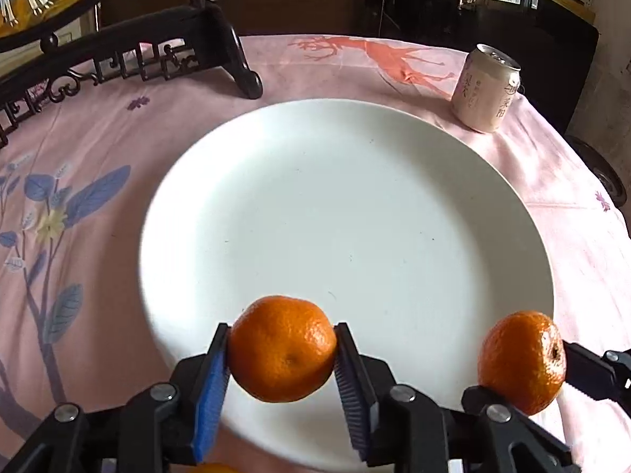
The vertical direction in the picture that takes the orange fruit at (281,346) to the white plate at (353,208) is up.
Pushing the white plate at (353,208) to the orange fruit at (281,346) moves it, in depth from the camera, closer
